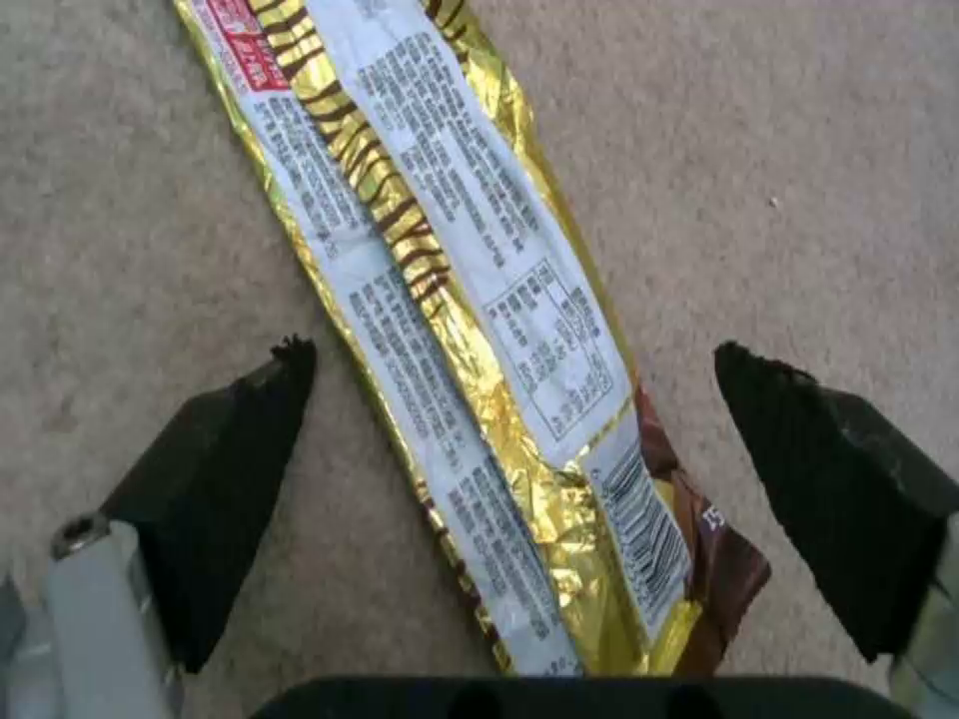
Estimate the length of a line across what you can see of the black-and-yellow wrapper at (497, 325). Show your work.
True size ~ 4.5 cm
Edge pixels: (441, 354), (595, 277)
Apparent size = sqrt((595 - 441)**2 + (354 - 277)**2) = 172 px
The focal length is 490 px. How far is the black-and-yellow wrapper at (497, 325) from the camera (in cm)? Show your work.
Depth = focal length * true size / apparent size = 490 * 4.5 / 172 = 12.8 cm
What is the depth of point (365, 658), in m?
0.10
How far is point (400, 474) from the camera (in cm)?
11.1
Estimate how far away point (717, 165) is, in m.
0.18
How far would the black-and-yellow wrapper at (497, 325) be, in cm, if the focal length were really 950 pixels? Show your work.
Depth = focal length * true size / apparent size = 950 * 4.5 / 172 = 24.9 cm
